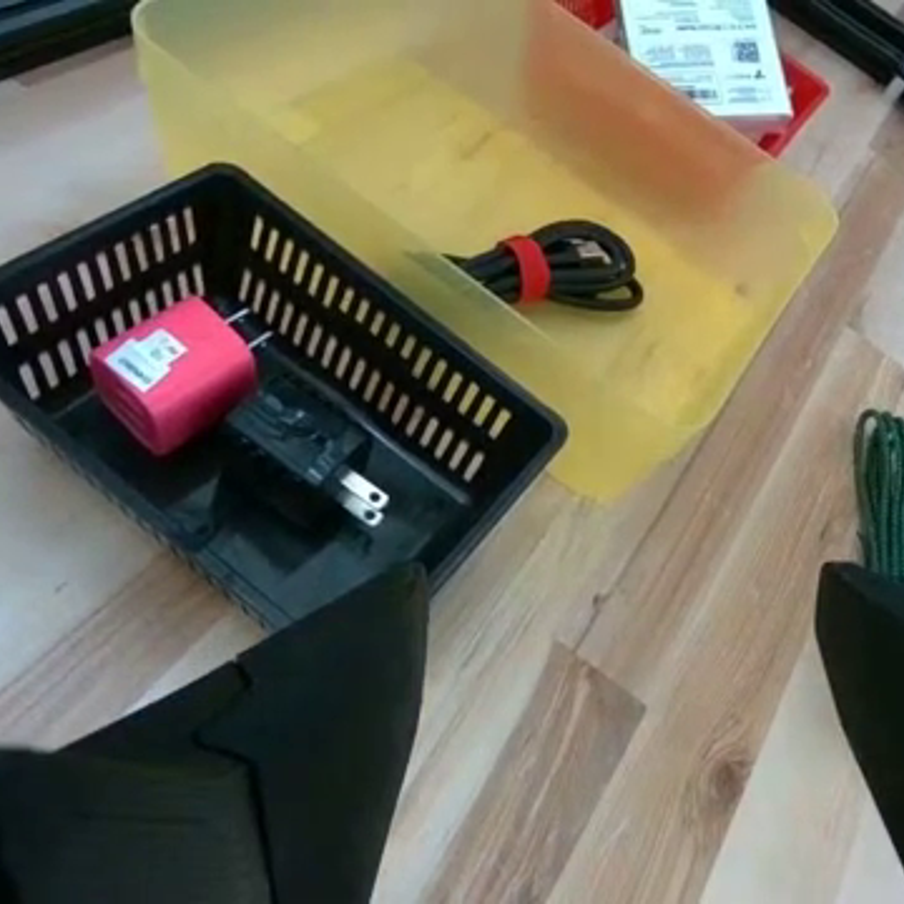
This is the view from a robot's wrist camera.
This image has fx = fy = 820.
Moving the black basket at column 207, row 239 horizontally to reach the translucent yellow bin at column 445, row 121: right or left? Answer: Right
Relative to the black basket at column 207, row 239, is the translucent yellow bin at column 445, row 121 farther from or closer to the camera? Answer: Farther
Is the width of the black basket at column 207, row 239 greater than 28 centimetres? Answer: No
